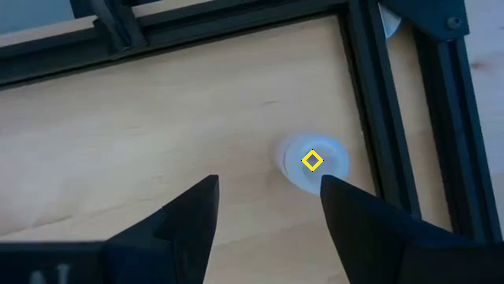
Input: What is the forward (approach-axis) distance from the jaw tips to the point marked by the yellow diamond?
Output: 2.8 cm or so.
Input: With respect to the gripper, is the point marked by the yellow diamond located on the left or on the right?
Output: Right, I think.
